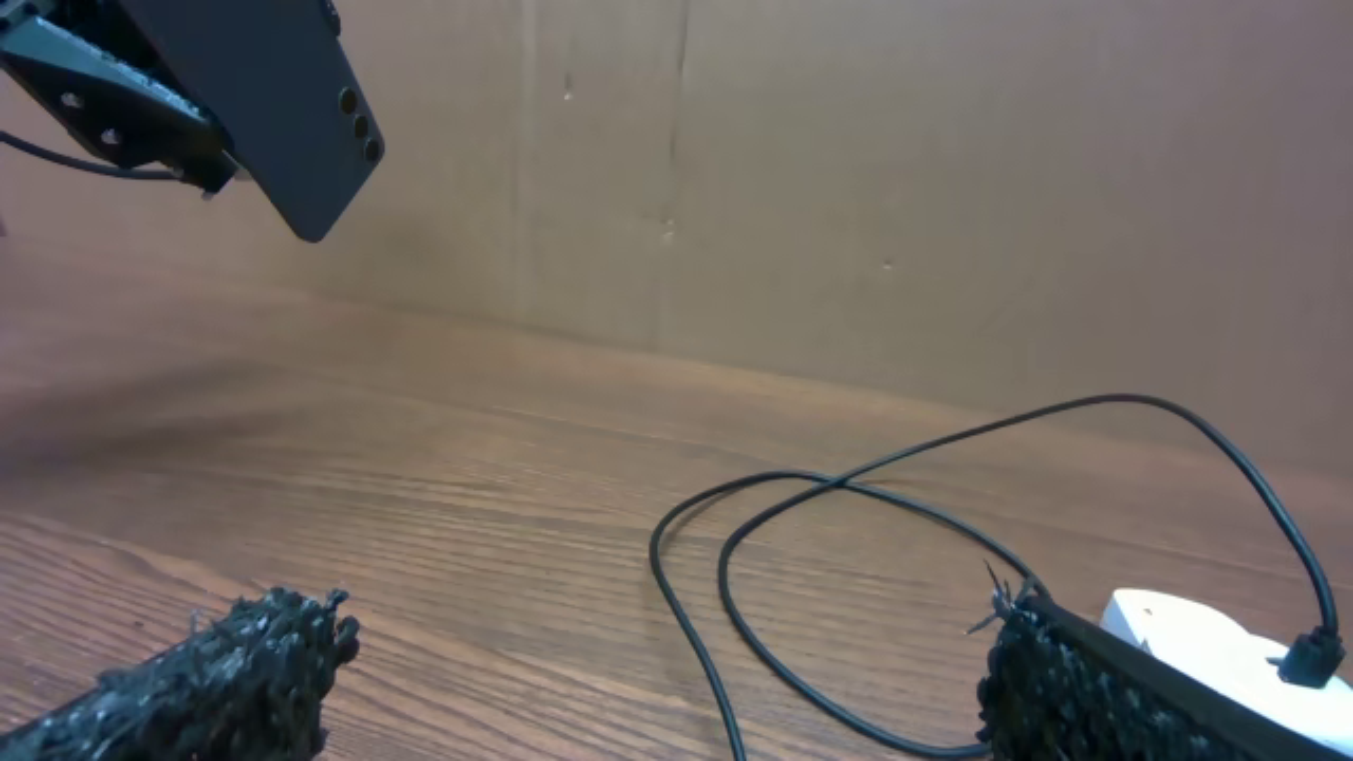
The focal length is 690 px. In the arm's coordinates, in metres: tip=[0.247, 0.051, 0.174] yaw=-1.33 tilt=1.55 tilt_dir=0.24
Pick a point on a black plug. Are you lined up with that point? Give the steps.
Black plug: at (1307, 666)
Going straight down, the gripper lands: below the image
Error right in the image ~ 0.259 m
Error up in the image ~ 0.123 m
Image right, in the arm's axes = (cos(yaw), sin(yaw)) = (cos(-1.33), sin(-1.33)) = (0.238, -0.971)
Image up, in the arm's axes = (-sin(yaw), cos(yaw)) = (0.971, 0.238)
Move = error right * image right + error up * image up = 0.259 * (0.238, -0.971) + 0.123 * (0.971, 0.238) = (0.181, -0.222) m
Goal = tip + move = (0.247, 0.051) + (0.181, -0.222) = (0.428, -0.171) m
Length of the move = sqrt(0.181**2 + (-0.222)**2) = 0.286 m
Lined up (within 0.02 m)? 0.286 >= 0.02, so no
